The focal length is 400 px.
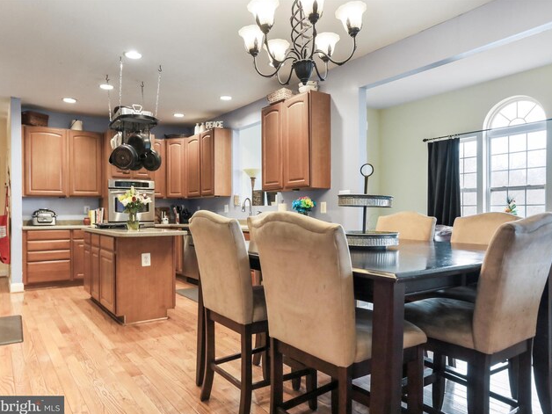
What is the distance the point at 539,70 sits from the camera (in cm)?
470

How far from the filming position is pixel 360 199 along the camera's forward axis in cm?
194

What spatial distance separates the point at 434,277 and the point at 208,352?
4.32ft

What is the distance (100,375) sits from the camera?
8.16 feet

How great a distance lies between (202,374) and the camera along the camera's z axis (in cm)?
230

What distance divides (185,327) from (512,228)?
9.44 feet

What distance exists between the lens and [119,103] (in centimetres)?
538

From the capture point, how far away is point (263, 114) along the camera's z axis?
180 inches

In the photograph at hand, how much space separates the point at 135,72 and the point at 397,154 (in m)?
4.14

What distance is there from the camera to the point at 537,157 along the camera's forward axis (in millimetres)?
4931

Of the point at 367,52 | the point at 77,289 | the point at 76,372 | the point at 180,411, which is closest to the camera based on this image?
the point at 180,411

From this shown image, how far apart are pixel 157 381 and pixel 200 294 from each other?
0.63 m

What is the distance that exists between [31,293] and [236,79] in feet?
12.2

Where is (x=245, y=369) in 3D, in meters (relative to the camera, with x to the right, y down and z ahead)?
(-0.14, 0.75, 1.85)

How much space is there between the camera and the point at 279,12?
2.93 m

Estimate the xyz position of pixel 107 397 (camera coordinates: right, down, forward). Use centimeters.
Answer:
(-92, 105, 219)

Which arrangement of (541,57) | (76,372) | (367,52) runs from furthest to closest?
(541,57)
(367,52)
(76,372)

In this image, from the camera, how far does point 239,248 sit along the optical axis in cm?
185

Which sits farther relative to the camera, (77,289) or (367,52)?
(77,289)

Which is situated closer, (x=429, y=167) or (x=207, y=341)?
(x=207, y=341)

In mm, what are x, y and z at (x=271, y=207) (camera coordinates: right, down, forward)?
(-64, 12, 5328)

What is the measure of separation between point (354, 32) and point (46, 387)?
2681 millimetres

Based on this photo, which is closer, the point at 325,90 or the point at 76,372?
the point at 76,372
